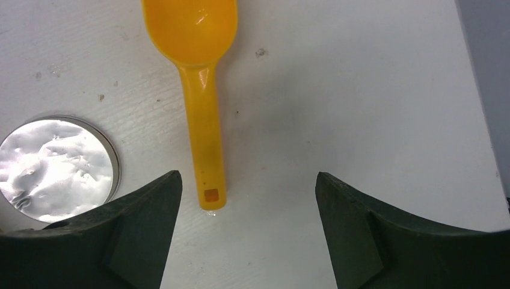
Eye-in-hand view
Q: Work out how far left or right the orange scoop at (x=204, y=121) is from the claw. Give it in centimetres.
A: Left 3.1 cm
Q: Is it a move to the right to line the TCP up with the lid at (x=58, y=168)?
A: No
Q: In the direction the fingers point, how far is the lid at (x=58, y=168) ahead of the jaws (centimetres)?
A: About 3.0 cm
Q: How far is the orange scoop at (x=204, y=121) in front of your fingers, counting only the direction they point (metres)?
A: About 0.047 m
